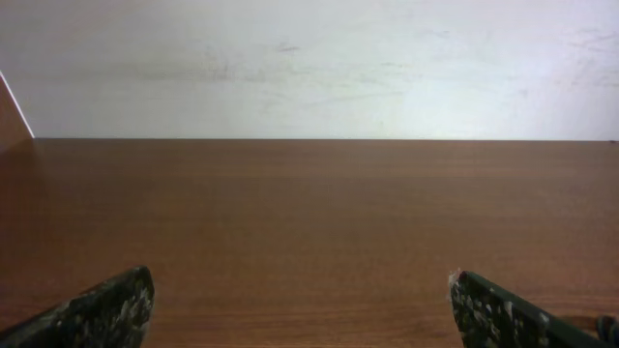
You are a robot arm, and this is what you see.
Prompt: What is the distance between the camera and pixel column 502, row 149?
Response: 0.60 meters.

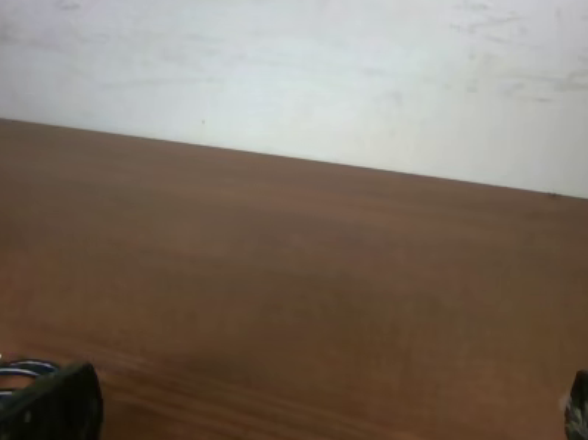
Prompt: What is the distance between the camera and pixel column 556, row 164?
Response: 0.55 meters.

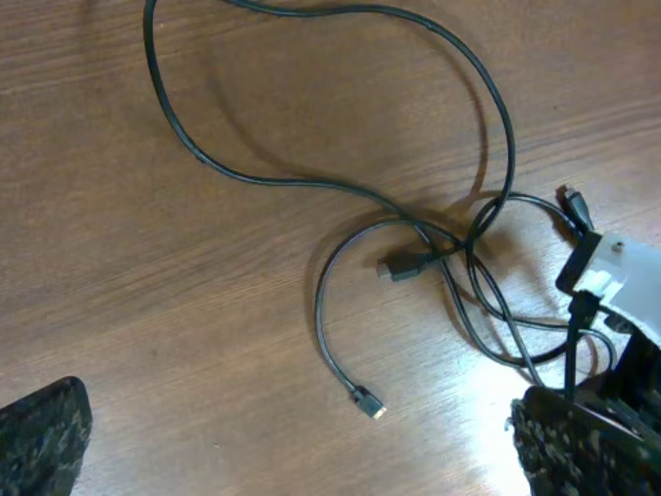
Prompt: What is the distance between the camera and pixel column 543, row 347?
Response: 0.42 meters.

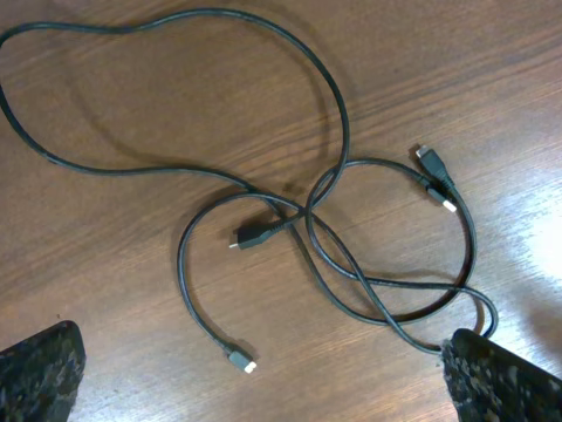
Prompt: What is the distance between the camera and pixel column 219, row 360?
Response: 0.36 meters.

